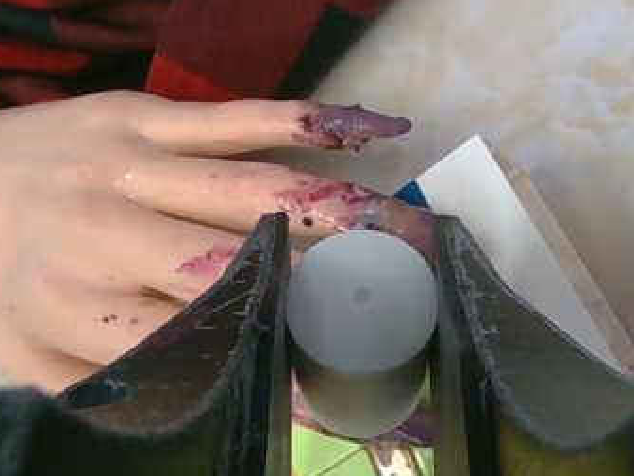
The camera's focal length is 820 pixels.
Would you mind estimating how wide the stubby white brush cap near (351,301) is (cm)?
1.6
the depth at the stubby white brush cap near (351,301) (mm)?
103
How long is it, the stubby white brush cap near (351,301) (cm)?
3.0
